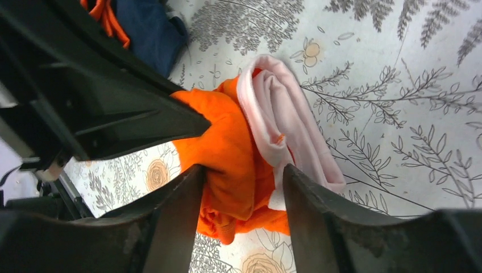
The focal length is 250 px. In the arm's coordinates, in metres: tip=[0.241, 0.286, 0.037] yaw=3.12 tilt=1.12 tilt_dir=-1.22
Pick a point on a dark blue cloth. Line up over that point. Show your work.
Dark blue cloth: pixel (156, 33)
Spot straight below the gripper: (242, 169)
Error right in the picture ≈ -0.106 m
Error up in the picture ≈ 0.128 m
Picture right, in the arm's axes = (cos(yaw), sin(yaw)) = (cos(3.12), sin(3.12)) = (-1.000, 0.022)
Picture up, in the arm's axes = (-sin(yaw), cos(yaw)) = (-0.022, -1.000)
Move = error right × picture right + error up × picture up = -0.106 × (-1.000, 0.022) + 0.128 × (-0.022, -1.000) = (0.103, -0.130) m
Goal = tip + move = (0.241, 0.286) + (0.103, -0.130) = (0.344, 0.156) m
Distance to move = √(0.103² + (-0.130)²) = 0.166 m
Lined up to begin with (within 0.02 m)? 0.166 ≥ 0.02, so no
